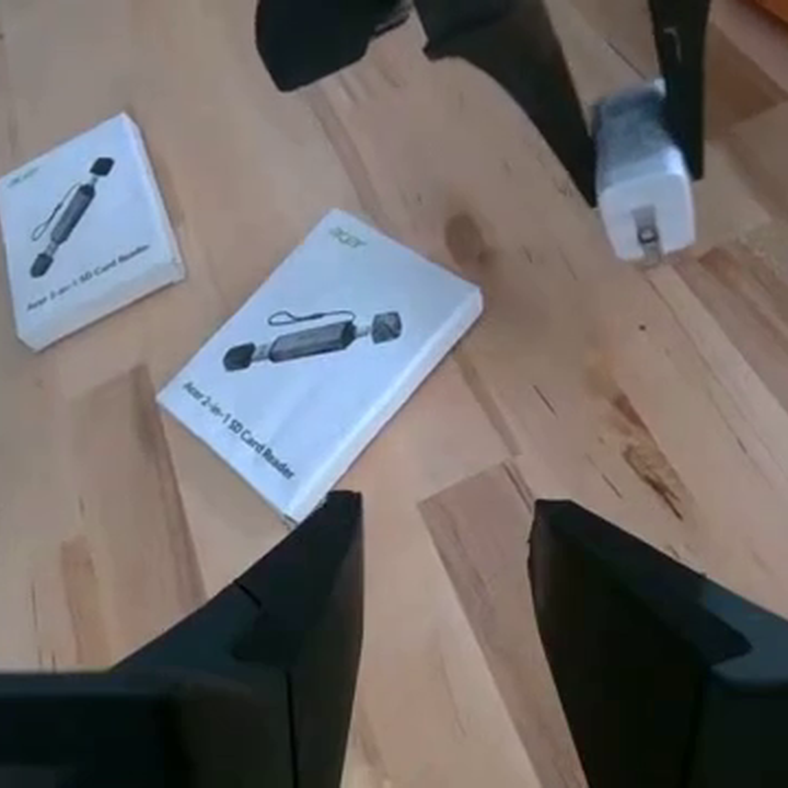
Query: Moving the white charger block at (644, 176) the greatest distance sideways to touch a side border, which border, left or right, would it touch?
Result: Left.
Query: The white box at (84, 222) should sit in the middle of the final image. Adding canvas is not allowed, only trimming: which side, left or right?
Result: Right.
